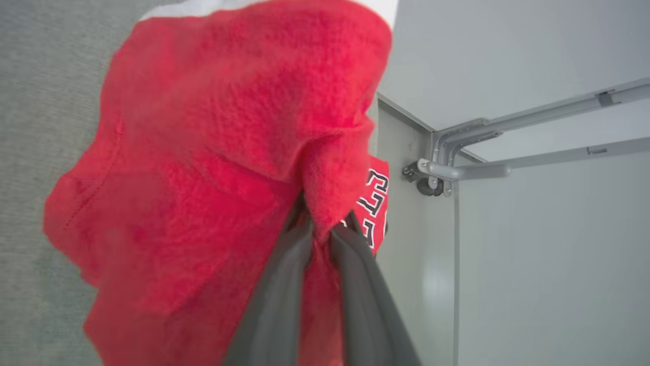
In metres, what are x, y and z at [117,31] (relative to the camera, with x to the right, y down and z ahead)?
(-0.143, -0.103, 0.166)

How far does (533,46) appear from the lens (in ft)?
1.510

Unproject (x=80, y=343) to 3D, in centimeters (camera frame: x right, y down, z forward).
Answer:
(-14.1, 9.6, 13.5)

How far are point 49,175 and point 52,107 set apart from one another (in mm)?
41

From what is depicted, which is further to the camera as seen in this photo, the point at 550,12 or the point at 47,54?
the point at 550,12

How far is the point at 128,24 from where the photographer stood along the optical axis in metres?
0.170

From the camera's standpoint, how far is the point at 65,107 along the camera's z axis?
0.472 ft

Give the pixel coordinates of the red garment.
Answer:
(202,132)

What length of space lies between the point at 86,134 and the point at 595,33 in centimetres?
73.0

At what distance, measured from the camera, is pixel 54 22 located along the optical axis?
146mm

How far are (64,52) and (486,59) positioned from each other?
62.3cm

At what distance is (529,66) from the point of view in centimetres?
48.5

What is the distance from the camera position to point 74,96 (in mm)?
147

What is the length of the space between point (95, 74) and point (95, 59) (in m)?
0.011

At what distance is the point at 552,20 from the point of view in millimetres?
435

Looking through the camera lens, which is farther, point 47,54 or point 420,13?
point 420,13

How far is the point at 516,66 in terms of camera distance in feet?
1.618
